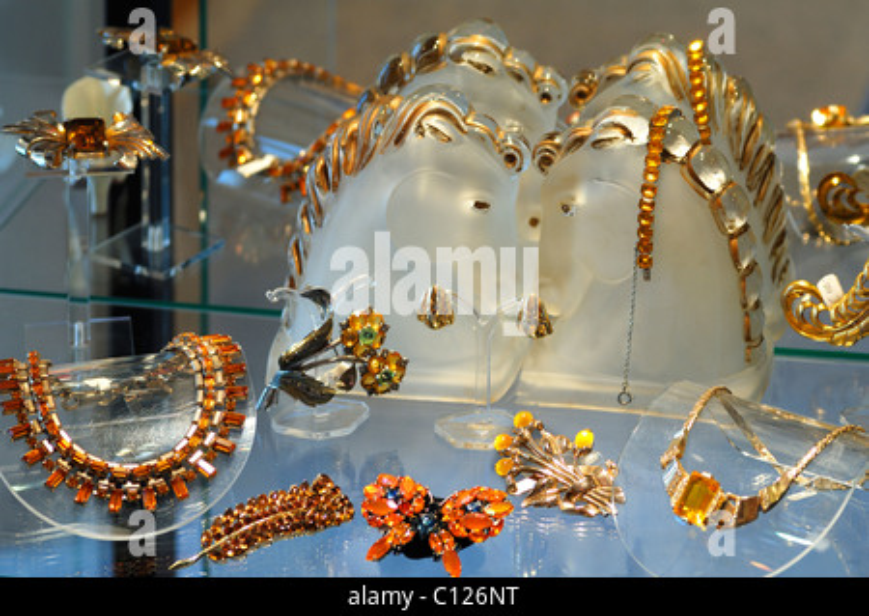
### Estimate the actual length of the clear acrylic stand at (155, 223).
Maybe 11.8 cm.

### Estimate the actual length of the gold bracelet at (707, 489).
Maybe 7.4 cm.

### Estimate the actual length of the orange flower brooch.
Maybe 5.2 cm.

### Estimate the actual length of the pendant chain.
Maybe 6.6 cm.

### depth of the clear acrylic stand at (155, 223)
105.7 cm, roughly.

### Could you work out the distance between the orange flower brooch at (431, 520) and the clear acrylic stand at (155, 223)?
Straight line: 38.3 cm.

